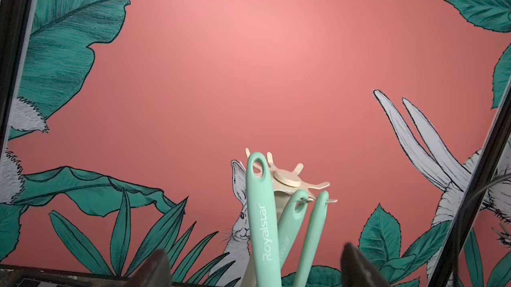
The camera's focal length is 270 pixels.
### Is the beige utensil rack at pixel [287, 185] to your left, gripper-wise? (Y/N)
N

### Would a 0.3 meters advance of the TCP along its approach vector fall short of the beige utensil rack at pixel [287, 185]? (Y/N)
N

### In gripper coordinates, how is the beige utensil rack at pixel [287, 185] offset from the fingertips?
right: 0.032 meters; down: 0.084 meters; forward: 0.131 meters

